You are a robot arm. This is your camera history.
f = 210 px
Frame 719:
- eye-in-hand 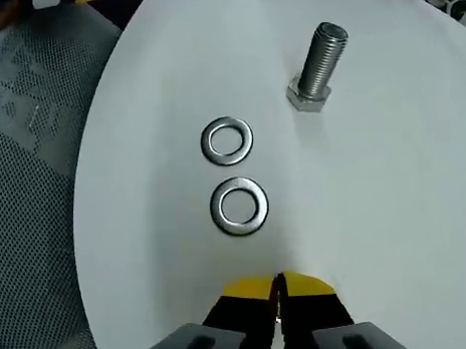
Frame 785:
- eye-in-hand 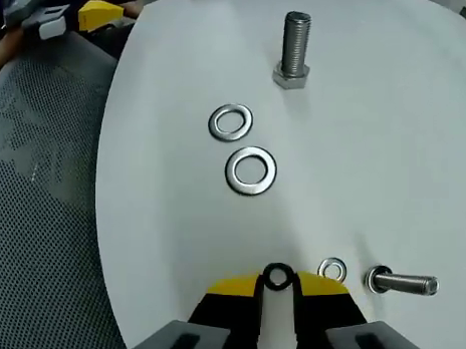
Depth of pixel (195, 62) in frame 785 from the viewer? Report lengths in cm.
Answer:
20.7 centimetres
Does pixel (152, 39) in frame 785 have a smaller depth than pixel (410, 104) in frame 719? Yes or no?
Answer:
no
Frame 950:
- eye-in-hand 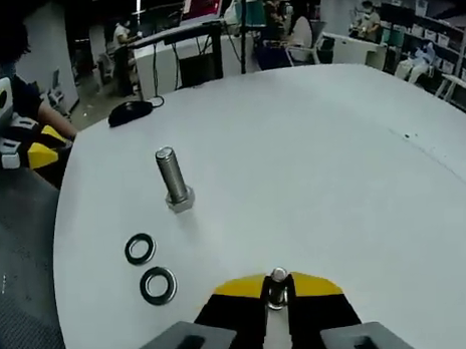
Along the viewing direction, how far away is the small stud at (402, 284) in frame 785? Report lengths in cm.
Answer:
6.8 centimetres
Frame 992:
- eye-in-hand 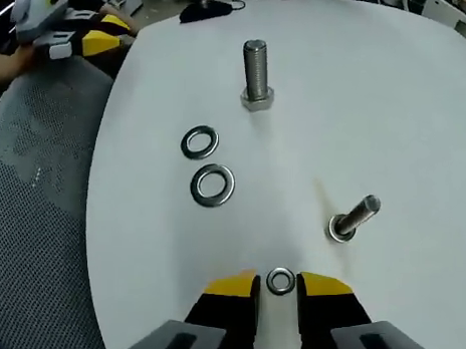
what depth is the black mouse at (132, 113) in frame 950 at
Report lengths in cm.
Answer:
42.4 centimetres
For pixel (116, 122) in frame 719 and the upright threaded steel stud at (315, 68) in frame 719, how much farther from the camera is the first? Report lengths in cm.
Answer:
4.6 centimetres
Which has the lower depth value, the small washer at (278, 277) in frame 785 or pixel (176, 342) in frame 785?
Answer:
pixel (176, 342) in frame 785
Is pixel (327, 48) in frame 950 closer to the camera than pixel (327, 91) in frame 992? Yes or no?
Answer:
no
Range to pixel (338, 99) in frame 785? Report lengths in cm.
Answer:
15.8 centimetres
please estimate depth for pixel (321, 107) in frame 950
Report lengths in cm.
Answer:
38.5 centimetres
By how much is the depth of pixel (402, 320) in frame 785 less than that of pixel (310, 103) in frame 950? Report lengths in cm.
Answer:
31.6 centimetres
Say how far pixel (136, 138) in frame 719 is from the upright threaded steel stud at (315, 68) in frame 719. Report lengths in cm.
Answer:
13.6 centimetres
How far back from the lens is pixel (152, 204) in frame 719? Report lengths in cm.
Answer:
13.6 centimetres
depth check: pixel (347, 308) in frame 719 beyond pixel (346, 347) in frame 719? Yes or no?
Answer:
yes
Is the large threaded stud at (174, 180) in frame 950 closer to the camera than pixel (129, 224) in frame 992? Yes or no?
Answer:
no
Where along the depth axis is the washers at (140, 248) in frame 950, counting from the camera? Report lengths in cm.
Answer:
18.9 centimetres
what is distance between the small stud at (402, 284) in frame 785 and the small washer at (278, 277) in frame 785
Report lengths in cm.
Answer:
7.4 centimetres
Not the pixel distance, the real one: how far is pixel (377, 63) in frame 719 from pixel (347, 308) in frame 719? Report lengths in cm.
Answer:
23.2 centimetres
